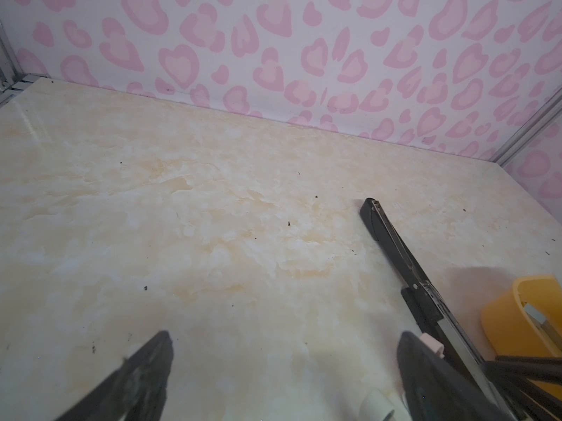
Input: What is the distance between the camera and the point at 301,212?
Output: 36.7 cm.
Input: What's the range from the camera to the point at 22,368?
Output: 18.5 cm.
Input: What's the z-distance of the point at 452,335 from the camera?
Output: 26.4 cm.
